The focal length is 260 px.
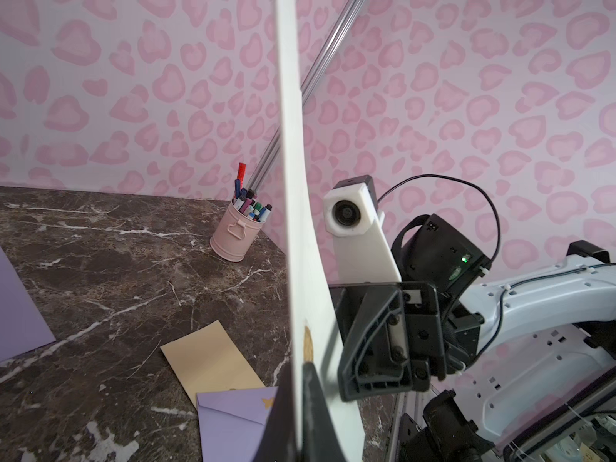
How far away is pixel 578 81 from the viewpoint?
1.916ft

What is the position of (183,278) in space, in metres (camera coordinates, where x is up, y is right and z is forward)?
(-0.083, -0.232, 0.473)

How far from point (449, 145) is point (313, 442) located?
77.9 centimetres

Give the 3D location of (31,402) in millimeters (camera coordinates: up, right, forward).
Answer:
(-154, -265, 238)

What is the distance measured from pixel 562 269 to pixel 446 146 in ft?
1.478

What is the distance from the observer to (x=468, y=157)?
26.74 inches

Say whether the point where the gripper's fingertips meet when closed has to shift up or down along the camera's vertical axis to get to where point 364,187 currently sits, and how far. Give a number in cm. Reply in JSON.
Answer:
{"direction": "up", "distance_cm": 8.0}

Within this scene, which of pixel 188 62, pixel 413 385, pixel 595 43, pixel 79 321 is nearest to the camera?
pixel 413 385

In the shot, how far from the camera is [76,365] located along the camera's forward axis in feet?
0.922

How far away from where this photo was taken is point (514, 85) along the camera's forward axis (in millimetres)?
631

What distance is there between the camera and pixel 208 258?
0.561 meters

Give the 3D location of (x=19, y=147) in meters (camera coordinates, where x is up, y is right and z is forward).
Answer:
(0.128, -0.468, 0.402)

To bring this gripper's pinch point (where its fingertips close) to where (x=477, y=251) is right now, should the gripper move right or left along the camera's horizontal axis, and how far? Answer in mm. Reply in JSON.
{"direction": "right", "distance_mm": 150}

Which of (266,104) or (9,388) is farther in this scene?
(266,104)

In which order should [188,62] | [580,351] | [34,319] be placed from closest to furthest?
[34,319], [580,351], [188,62]

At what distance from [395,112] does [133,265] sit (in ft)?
2.397

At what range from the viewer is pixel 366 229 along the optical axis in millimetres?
192

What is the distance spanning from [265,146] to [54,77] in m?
0.547

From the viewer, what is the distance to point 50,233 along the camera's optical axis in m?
0.380

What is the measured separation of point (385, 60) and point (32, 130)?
81.0 cm

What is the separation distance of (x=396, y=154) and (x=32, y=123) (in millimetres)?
780

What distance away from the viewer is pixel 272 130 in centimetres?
85.2

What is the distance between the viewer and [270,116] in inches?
31.83

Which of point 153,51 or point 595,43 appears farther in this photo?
point 595,43

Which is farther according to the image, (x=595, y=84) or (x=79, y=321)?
(x=595, y=84)

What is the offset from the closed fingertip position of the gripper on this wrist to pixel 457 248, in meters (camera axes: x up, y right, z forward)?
(0.035, 0.139, 0.144)

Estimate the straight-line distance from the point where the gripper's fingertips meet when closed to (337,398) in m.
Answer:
0.053
